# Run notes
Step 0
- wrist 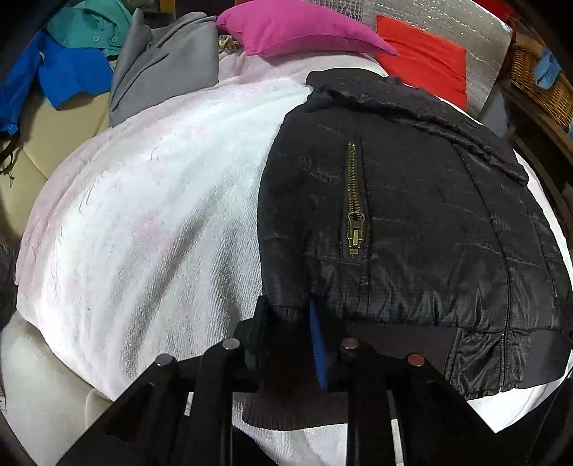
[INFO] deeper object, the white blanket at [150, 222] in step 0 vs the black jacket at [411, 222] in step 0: white blanket
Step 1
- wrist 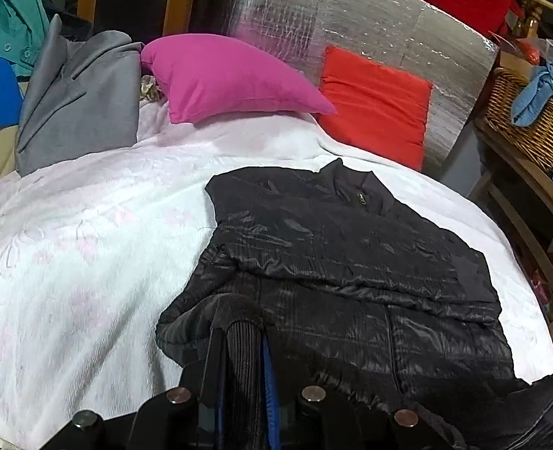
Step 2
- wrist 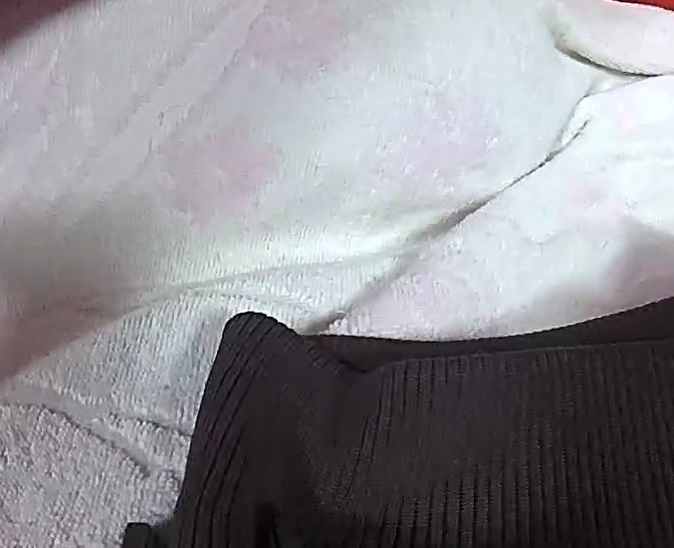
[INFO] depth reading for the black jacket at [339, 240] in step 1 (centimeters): 37.5
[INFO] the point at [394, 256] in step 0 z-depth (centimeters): 12.6
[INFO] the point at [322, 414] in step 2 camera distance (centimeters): 13.2
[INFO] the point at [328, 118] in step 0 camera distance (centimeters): 22.2
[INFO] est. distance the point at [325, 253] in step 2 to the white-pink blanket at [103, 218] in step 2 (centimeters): 6.6
